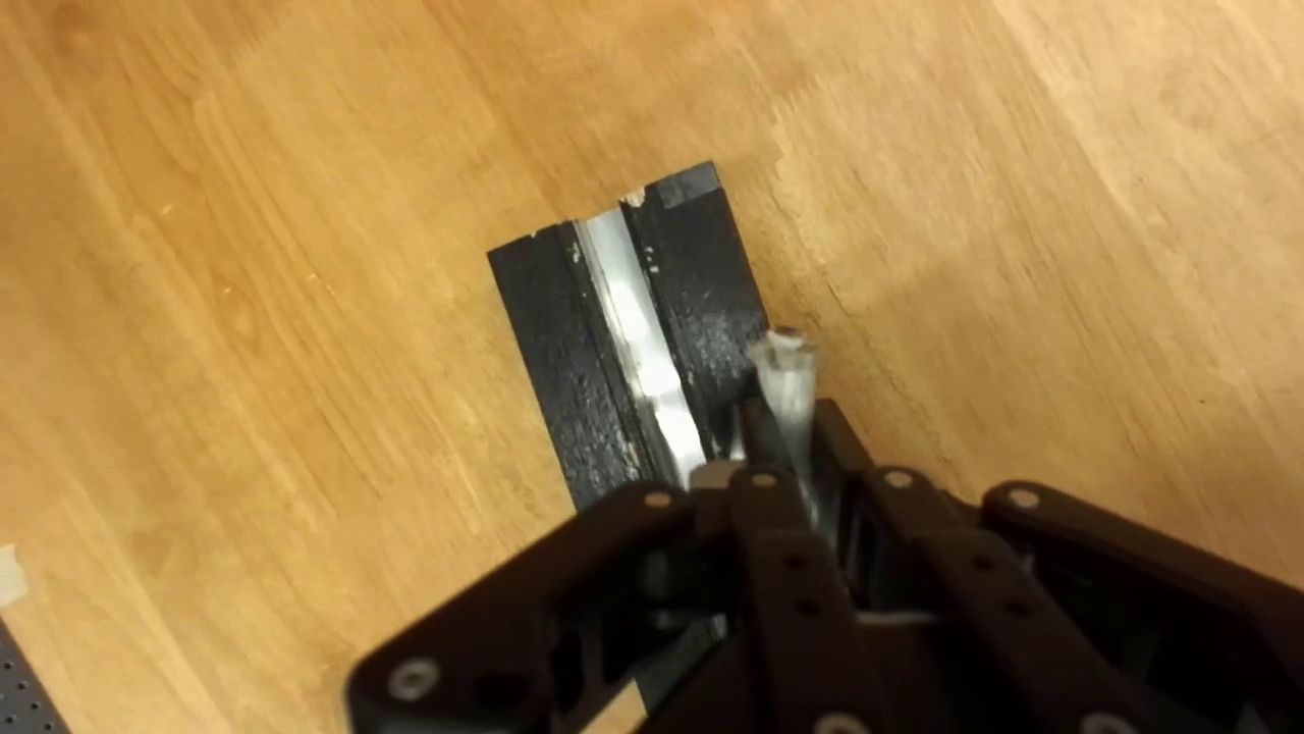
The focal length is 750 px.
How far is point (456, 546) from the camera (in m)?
0.282
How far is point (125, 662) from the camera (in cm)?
31.5
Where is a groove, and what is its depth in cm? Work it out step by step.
Location: (634, 315)
Edge pixels: (618, 357), (666, 341)
Size in the image = √((666 - 618)² + (357 - 341)²) = 51 px
Real size ≈ 1.4 cm
Distance from the camera = focal length · real size / size in the image = 750 · 1.4 / 51 = 20.6 cm
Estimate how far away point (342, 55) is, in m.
0.271
